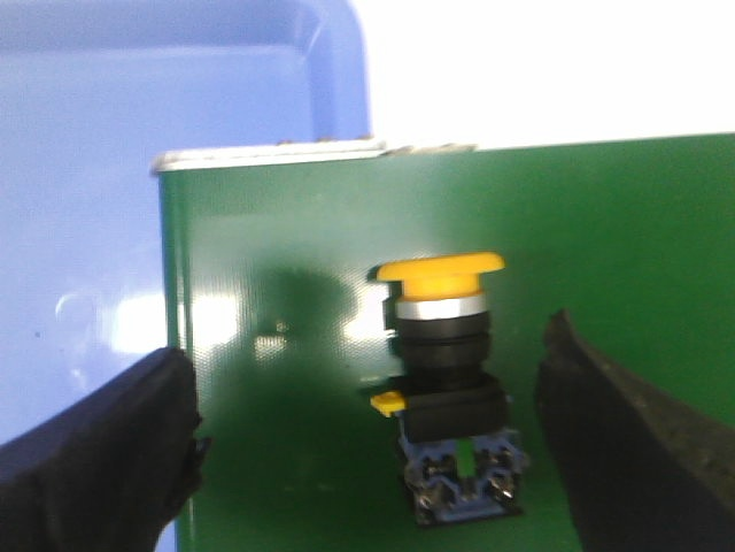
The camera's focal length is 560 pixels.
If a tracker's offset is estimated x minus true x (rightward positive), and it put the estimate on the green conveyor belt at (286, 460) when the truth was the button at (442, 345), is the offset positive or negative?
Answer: negative
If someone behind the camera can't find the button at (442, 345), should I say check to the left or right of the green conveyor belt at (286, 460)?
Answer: right
